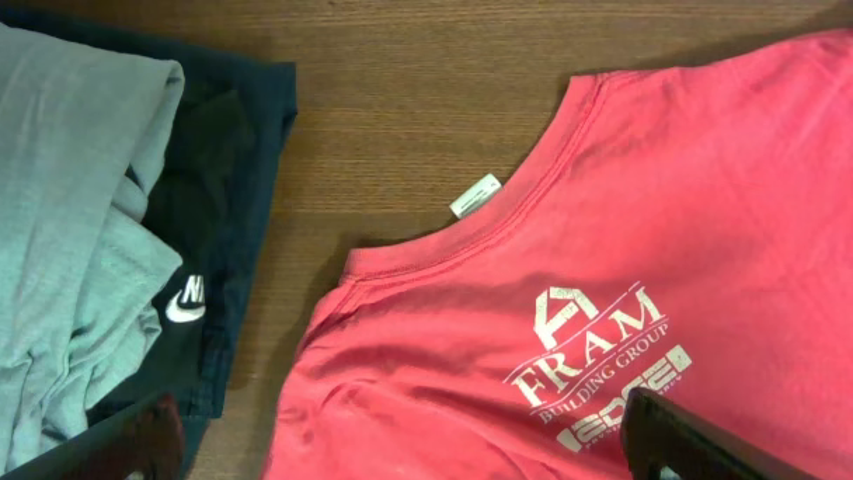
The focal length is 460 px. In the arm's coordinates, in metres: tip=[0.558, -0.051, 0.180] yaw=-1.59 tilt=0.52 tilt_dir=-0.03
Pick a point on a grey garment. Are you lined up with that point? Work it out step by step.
Grey garment: at (65, 105)
Spot straight below the gripper: (399, 326)
Gap right in the picture ≈ -0.147 m
Gap up in the picture ≈ 0.101 m
Picture right, in the arm's axes = (cos(yaw), sin(yaw)) = (cos(-1.59), sin(-1.59)) = (-0.019, -1.000)
Picture up, in the arm's axes = (-sin(yaw), cos(yaw)) = (1.000, -0.019)
Move = gap right * picture right + gap up * picture up = -0.147 * (-0.019, -1.000) + 0.101 * (1.000, -0.019) = (0.104, 0.145) m
Target = tip + move = (0.558, -0.051) + (0.104, 0.145) = (0.662, 0.094) m
Length of the move = sqrt(0.104^2 + 0.145^2) = 0.178 m
Lined up (within 0.02 m)? 0.178 >= 0.02, so no
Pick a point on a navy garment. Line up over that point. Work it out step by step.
Navy garment: at (261, 82)
Spot straight below the gripper: (399, 326)
Gap right in the picture ≈ -0.076 m
Gap up in the picture ≈ 0.132 m
Picture right, in the arm's axes = (cos(yaw), sin(yaw)) = (cos(-1.59), sin(-1.59)) = (-0.019, -1.000)
Picture up, in the arm's axes = (-sin(yaw), cos(yaw)) = (1.000, -0.019)
Move = gap right * picture right + gap up * picture up = -0.076 * (-0.019, -1.000) + 0.132 * (1.000, -0.019) = (0.133, 0.073) m
Target = tip + move = (0.558, -0.051) + (0.133, 0.073) = (0.691, 0.022) m
Length of the move = sqrt(0.133^2 + 0.073^2) = 0.152 m
Lined up before moving (within 0.02 m)? 0.152 >= 0.02, so no
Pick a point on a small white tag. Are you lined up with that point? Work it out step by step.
Small white tag: at (483, 190)
Spot straight below the gripper: (399, 326)
Gap right in the picture ≈ 0.050 m
Gap up in the picture ≈ 0.084 m
Picture right, in the arm's axes = (cos(yaw), sin(yaw)) = (cos(-1.59), sin(-1.59)) = (-0.019, -1.000)
Picture up, in the arm's axes = (-sin(yaw), cos(yaw)) = (1.000, -0.019)
Move = gap right * picture right + gap up * picture up = 0.050 * (-0.019, -1.000) + 0.084 * (1.000, -0.019) = (0.083, -0.052) m
Target = tip + move = (0.558, -0.051) + (0.083, -0.052) = (0.641, -0.103) m
Length of the move = sqrt(0.083^2 + (-0.052)^2) = 0.098 m
Lined up (within 0.02 m)? 0.098 >= 0.02, so no
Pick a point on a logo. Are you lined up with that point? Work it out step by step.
Logo: at (181, 315)
Spot straight below the gripper: (399, 326)
Gap right in the picture ≈ -0.113 m
Gap up in the picture ≈ 0.008 m
Picture right, in the arm's axes = (cos(yaw), sin(yaw)) = (cos(-1.59), sin(-1.59)) = (-0.019, -1.000)
Picture up, in the arm's axes = (-sin(yaw), cos(yaw)) = (1.000, -0.019)
Move = gap right * picture right + gap up * picture up = -0.113 * (-0.019, -1.000) + 0.008 * (1.000, -0.019) = (0.010, 0.113) m
Target = tip + move = (0.558, -0.051) + (0.010, 0.113) = (0.568, 0.062) m
Length of the move = sqrt(0.010^2 + 0.113^2) = 0.113 m
Lined up (within 0.02 m)? 0.113 >= 0.02, so no
